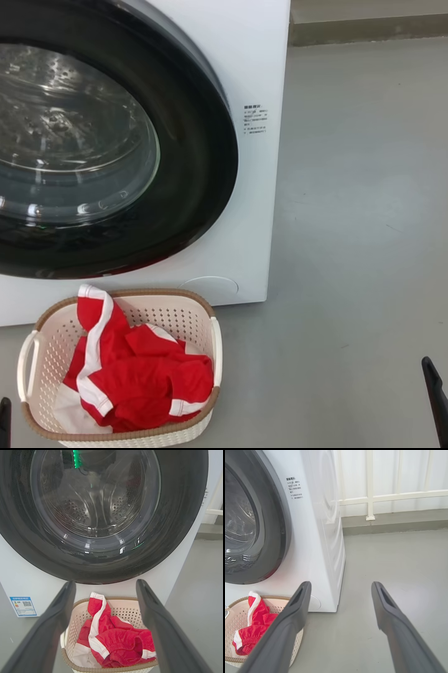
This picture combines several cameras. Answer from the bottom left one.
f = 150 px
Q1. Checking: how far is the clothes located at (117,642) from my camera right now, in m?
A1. It's 0.454 m away.

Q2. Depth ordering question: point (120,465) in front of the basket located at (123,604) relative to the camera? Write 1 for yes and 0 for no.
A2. 1

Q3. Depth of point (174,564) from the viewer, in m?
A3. That's 0.500 m.

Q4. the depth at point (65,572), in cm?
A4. About 46.3 cm from the camera.

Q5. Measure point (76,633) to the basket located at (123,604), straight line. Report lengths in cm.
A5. Roughly 19.6 cm.

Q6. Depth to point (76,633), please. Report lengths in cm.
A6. Depth: 50.3 cm.

